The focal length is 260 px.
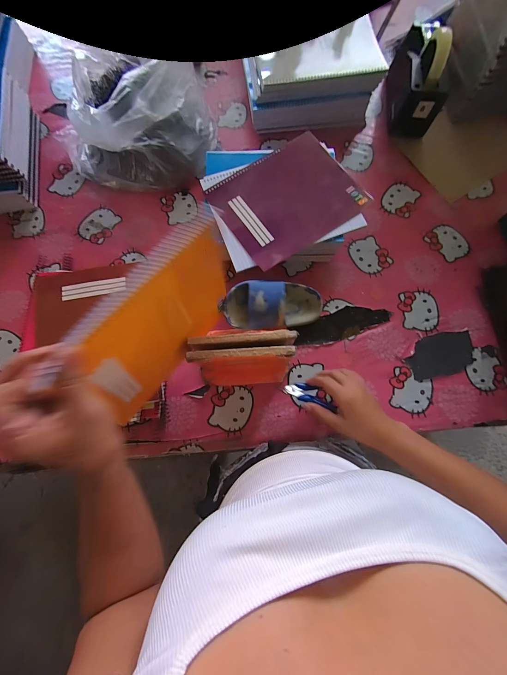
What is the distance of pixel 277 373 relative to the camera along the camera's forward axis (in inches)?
18.02

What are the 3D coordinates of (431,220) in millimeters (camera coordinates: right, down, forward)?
(370, -244, 534)

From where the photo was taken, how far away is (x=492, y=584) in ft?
0.463

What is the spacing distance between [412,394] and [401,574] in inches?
14.17

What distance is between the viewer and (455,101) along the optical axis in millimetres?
590

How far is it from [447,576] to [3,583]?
81.67 inches

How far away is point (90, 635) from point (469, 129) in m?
1.074

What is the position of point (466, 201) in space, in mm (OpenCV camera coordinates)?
(451, -289, 546)

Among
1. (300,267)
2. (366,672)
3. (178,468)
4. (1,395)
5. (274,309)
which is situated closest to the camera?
(366,672)

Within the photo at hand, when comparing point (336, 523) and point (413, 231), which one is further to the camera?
point (413, 231)

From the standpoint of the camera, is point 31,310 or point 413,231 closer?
point 31,310

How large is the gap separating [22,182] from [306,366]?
0.648 metres

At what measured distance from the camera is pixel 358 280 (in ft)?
1.658

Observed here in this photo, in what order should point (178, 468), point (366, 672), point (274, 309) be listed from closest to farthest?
point (366, 672), point (274, 309), point (178, 468)

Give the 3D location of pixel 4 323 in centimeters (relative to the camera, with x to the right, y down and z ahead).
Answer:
(-47.5, -2.6, 49.1)

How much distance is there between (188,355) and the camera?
364 millimetres

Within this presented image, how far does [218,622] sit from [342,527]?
3.67 inches

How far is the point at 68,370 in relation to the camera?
0.657ft

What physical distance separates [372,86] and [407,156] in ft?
0.529

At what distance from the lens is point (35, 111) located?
0.597 metres

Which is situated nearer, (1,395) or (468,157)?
(1,395)

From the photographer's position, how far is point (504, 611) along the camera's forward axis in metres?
0.131

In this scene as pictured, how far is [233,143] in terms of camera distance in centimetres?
59.2
